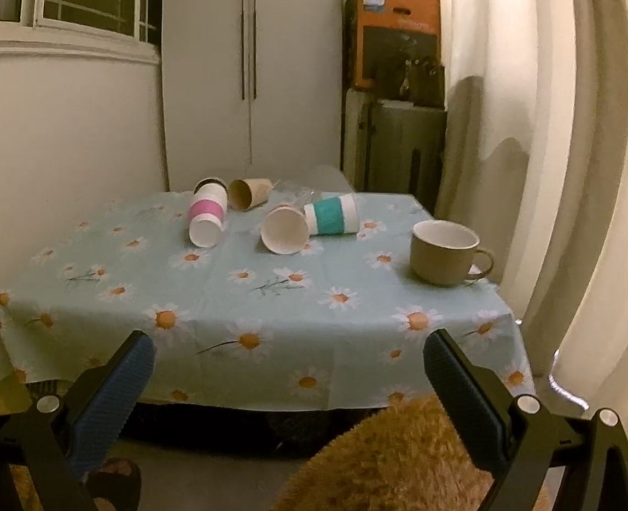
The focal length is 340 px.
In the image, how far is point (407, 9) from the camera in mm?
1211

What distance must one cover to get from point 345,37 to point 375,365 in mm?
1712

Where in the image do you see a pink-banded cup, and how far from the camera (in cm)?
[207, 217], 52.4 cm

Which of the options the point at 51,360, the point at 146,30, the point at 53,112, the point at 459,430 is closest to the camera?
the point at 459,430

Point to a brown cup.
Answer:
[248, 194]

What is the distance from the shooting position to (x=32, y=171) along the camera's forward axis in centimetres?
73.1

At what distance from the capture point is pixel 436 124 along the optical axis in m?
1.265

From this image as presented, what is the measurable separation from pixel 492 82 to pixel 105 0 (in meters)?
1.604

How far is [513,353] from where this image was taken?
390mm

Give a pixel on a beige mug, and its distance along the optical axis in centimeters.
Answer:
(447, 254), 42.2 centimeters

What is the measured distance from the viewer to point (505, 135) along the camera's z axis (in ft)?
3.196

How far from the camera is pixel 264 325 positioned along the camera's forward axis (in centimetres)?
38.1

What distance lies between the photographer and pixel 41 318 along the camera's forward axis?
1.183 ft

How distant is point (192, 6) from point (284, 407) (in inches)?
76.10

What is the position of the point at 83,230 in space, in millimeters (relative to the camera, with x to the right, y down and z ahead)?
(-486, -49, 590)

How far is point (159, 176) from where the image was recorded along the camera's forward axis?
1.780 meters

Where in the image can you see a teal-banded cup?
[330, 216]

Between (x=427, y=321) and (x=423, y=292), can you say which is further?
(x=423, y=292)

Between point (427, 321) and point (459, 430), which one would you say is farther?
point (427, 321)

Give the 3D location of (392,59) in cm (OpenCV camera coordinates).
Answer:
(35.7, -83.7, 125.3)

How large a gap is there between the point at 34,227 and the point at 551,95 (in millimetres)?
1573
